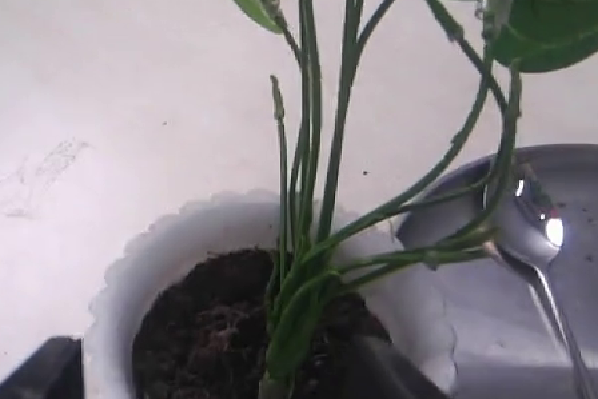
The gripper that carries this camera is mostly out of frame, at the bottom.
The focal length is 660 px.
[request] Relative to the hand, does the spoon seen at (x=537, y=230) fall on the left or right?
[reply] right
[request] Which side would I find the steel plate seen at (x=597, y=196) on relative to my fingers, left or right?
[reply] right
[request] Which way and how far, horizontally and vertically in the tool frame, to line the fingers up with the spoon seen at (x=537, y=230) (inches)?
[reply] right: 6.6; down: 2.3
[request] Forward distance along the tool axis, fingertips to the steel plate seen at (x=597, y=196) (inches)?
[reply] 9.3
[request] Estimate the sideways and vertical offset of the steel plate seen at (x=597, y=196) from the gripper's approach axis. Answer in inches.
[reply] right: 8.2; down: 1.9
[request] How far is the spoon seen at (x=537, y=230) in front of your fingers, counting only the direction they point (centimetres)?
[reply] 21.8
